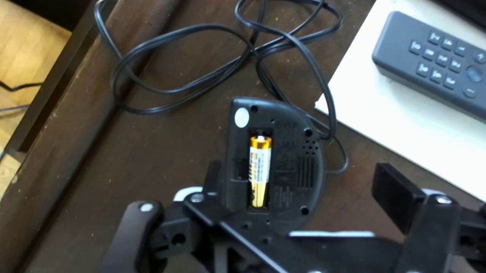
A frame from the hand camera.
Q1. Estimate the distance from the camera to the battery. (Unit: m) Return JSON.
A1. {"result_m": 0.189}

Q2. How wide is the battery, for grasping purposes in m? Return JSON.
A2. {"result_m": 0.014}

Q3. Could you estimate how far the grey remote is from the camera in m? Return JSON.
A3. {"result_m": 0.184}

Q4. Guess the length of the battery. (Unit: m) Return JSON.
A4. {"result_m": 0.050}

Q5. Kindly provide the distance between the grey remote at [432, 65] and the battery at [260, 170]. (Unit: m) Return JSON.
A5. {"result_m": 0.133}

